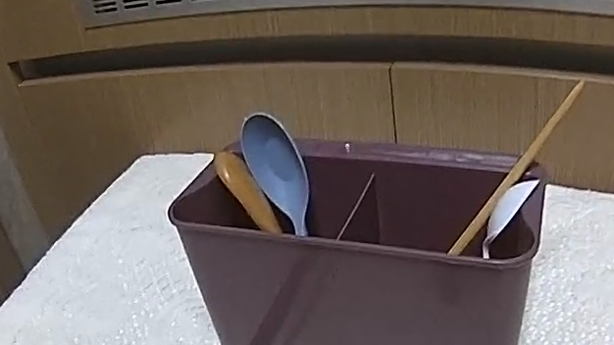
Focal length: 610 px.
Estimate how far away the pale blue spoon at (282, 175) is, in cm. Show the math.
Actual size ≈ 7.0 cm
Opposite edges: (248, 116), (308, 221)
Size in the image = √((308 − 248)² + (221 − 116)²) = 121 px
Distance = focal length × actual size ÷ size in the image = 610 × 7.0 ÷ 121 = 35.3 cm
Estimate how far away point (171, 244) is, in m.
0.47
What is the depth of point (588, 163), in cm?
44.7
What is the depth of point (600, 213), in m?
0.43
